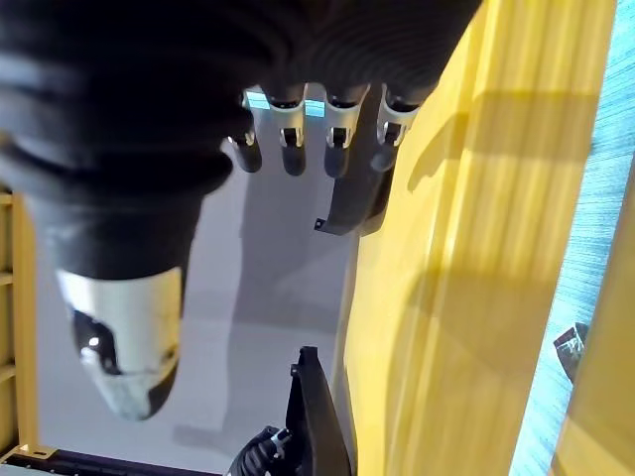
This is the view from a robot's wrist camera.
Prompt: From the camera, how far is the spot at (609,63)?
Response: Its depth is about 0.136 m.

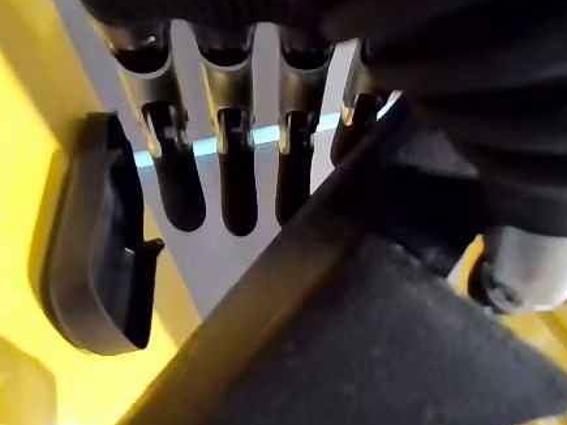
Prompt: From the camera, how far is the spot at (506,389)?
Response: Its depth is about 0.068 m.

